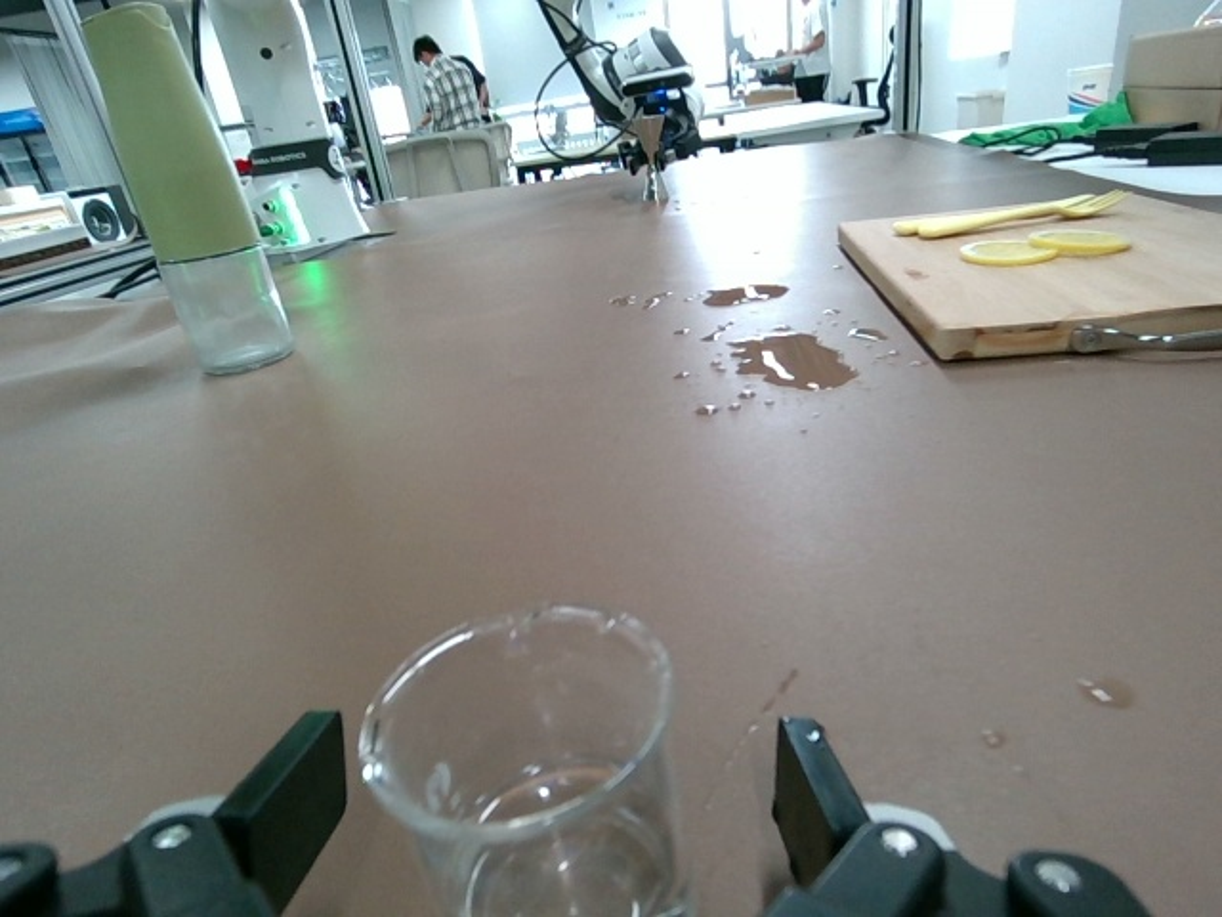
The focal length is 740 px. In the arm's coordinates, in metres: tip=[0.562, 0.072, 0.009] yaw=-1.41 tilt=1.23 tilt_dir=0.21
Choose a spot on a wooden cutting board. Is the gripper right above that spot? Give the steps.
Wooden cutting board: at (1159, 287)
Where the gripper would land: (580, 783)
Error right in the picture ≈ 0.300 m
Error up in the picture ≈ 0.259 m
Picture right, in the arm's axes = (cos(yaw), sin(yaw)) = (cos(-1.41), sin(-1.41)) = (0.160, -0.987)
Picture up, in the arm's axes = (-sin(yaw), cos(yaw)) = (0.987, 0.160)
Move = error right * picture right + error up * picture up = 0.300 * (0.160, -0.987) + 0.259 * (0.987, 0.160) = (0.304, -0.255) m
New position = tip + move = (0.562, 0.072) + (0.304, -0.255) = (0.866, -0.183) m
Length of the move = sqrt(0.304^2 + (-0.255)^2) = 0.397 m
Lined up (within 0.02 m)? 0.397 >= 0.02, so no
